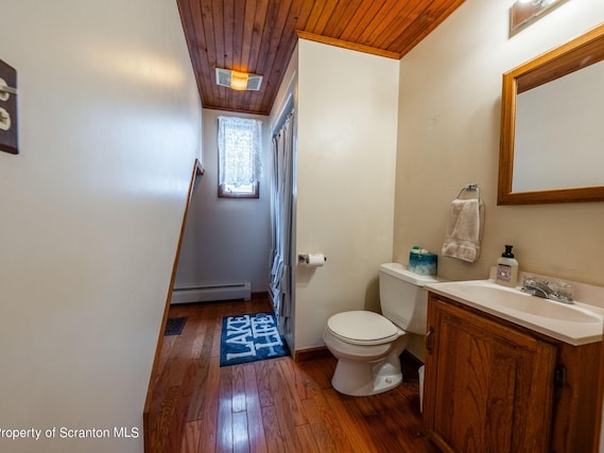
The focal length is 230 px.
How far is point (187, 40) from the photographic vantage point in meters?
1.70

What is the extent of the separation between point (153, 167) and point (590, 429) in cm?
172

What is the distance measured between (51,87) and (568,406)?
148cm

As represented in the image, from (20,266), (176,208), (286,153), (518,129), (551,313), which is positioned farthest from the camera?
(286,153)

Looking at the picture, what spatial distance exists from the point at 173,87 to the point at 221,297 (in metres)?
2.29

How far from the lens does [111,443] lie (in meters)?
0.64

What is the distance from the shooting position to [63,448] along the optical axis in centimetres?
46

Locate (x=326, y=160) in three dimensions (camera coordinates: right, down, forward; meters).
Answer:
(0.17, -0.49, 1.76)

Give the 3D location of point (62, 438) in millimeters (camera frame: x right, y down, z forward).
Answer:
(-496, 438, 458)

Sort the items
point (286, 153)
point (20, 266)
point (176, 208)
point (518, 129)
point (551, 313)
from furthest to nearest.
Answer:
point (286, 153) → point (176, 208) → point (518, 129) → point (551, 313) → point (20, 266)

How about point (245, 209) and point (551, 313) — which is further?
point (245, 209)

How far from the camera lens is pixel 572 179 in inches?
39.3

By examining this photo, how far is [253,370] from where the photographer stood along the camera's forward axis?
166 centimetres

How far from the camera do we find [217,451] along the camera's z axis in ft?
3.62

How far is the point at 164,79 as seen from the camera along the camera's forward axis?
112cm

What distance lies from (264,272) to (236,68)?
224 centimetres

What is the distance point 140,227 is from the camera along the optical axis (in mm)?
834

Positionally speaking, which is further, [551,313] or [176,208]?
[176,208]

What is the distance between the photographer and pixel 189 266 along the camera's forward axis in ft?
9.07

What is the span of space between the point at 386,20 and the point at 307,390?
2.45m

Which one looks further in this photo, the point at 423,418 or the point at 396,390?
the point at 396,390

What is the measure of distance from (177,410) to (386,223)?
6.14ft

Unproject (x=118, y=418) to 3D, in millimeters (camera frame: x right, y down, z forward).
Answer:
(-556, 579, 678)
